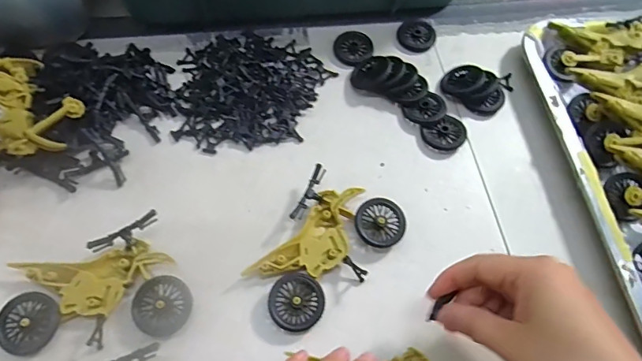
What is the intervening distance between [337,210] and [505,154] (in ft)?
0.510

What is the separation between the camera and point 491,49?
42.7cm

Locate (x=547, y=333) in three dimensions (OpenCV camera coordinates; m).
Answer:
(0.110, 0.074, 0.213)

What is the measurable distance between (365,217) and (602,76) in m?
0.237

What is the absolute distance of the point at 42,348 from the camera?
27.9 cm

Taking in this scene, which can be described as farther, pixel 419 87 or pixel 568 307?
pixel 419 87

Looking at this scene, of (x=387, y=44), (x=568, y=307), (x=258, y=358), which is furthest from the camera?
(x=387, y=44)

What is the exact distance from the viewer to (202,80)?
38.4cm

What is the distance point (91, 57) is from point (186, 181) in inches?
5.31

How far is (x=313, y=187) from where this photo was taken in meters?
0.332

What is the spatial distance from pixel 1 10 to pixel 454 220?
388 millimetres

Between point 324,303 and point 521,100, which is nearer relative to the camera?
point 324,303

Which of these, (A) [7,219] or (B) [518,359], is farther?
(A) [7,219]

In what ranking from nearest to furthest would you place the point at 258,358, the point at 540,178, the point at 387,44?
the point at 258,358 < the point at 540,178 < the point at 387,44

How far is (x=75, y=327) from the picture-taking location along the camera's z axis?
0.287 meters

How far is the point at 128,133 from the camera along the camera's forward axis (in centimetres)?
36.0

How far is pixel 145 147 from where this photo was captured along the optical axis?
0.354 m

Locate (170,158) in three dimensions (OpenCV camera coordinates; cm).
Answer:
(-12.0, -1.7, 35.2)

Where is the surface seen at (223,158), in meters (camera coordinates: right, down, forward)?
(-0.079, -0.018, 0.356)

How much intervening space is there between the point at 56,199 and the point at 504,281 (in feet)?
1.030

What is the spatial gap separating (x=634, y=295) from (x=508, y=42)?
0.254m

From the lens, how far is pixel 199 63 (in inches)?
15.49

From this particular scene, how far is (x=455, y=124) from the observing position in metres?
0.375
